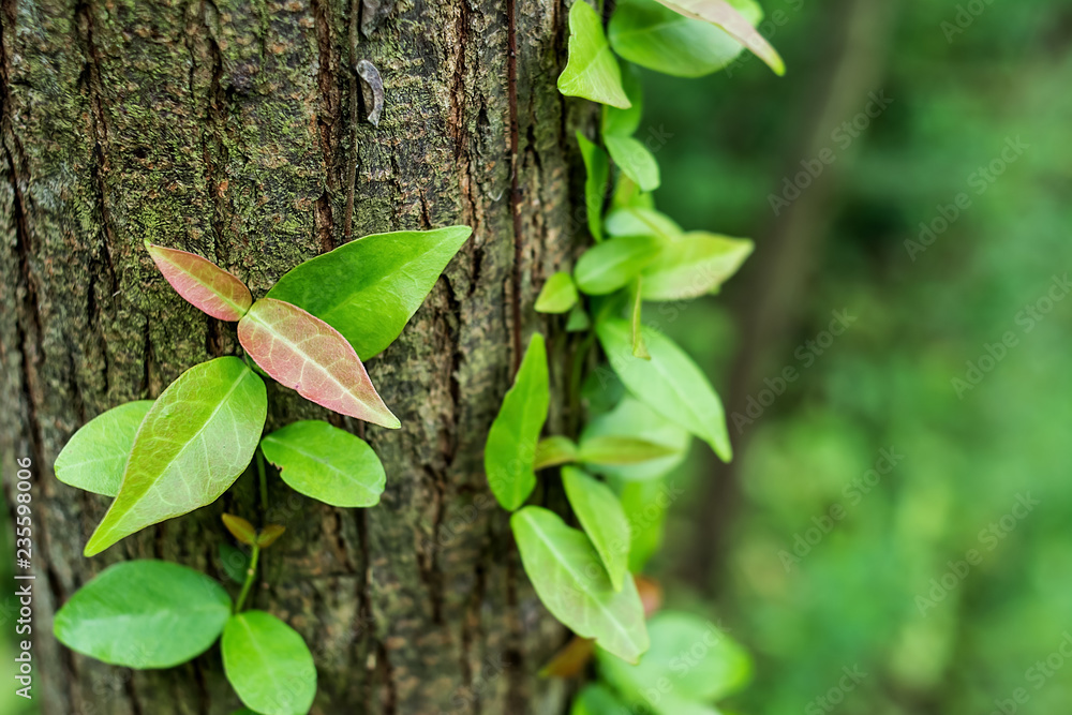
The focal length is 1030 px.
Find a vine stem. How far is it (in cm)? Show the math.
Position in the image: (248, 579)
Endpoints: (237, 612), (258, 546)
Apparent size = √((258 - 237)² + (612 - 546)²) = 69 px
Real size ≈ 1.7 cm
Distance = focal length × real size / apparent size = 1030 × 1.7 / 69 = 25.4 cm
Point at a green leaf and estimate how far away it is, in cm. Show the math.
Position in the image: (373, 284)
Endpoints: (270, 297), (472, 231)
Apparent size = √((472 - 270)² + (297 - 231)²) = 213 px
Real size ≈ 4.6 cm
Distance = focal length × real size / apparent size = 1030 × 4.6 / 213 = 22.2 cm
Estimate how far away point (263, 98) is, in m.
0.22
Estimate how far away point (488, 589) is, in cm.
28.8
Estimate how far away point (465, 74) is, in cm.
23.3
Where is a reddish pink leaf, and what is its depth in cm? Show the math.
Position in the image: (311, 360)
Endpoints: (247, 313), (401, 425)
Apparent size = √((401 - 247)² + (425 - 313)²) = 190 px
Real size ≈ 4.1 cm
Distance = focal length × real size / apparent size = 1030 × 4.1 / 190 = 22.2 cm
